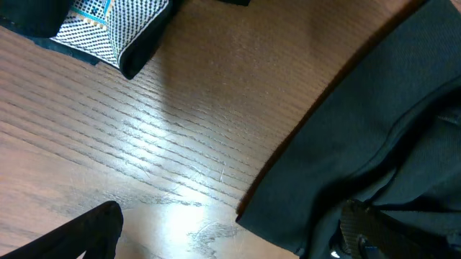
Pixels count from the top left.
In this picture, the dark fabric seen at (351, 157) is left of the gripper or right? -> Right.
What's the distance from my viewpoint to the dark fabric seen at (351, 157), in inches? -> 7.1 in.
